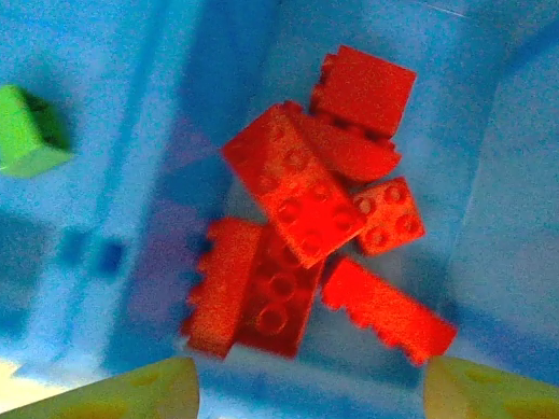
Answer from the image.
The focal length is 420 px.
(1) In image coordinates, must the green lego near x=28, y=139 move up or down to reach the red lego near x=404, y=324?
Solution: down
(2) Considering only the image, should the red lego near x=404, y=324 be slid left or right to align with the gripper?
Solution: left
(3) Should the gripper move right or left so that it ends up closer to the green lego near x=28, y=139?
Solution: left
